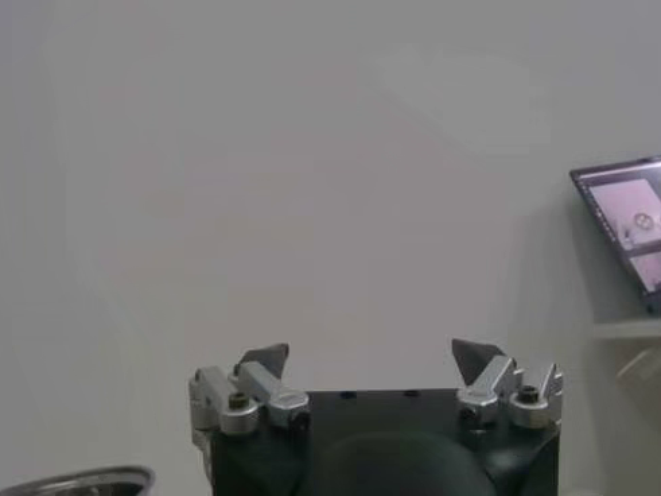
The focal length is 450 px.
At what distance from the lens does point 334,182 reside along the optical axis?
2.221ft

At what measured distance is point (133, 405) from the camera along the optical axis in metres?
0.623

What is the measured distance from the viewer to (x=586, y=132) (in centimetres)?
70.9

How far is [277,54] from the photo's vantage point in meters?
0.702

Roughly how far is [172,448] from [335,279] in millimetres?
323

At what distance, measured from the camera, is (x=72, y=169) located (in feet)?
2.195

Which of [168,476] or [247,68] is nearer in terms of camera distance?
[168,476]

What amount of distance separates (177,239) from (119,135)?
0.577ft

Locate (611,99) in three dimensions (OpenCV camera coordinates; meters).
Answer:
(0.480, -0.254, 0.723)

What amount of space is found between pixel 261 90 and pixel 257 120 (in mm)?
48

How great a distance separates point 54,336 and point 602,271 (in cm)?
81.4

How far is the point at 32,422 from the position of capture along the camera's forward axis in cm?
60.8

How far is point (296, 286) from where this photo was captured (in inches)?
26.27

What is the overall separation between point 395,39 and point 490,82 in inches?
6.73

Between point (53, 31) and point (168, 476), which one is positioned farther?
point (53, 31)

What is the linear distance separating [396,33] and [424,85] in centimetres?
9.9

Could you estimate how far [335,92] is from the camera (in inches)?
27.42

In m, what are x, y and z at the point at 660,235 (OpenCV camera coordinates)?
(0.476, -0.019, 0.604)

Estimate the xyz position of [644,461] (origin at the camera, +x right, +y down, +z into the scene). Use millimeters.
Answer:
(470, 320, 622)

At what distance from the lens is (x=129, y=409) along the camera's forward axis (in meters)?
0.621
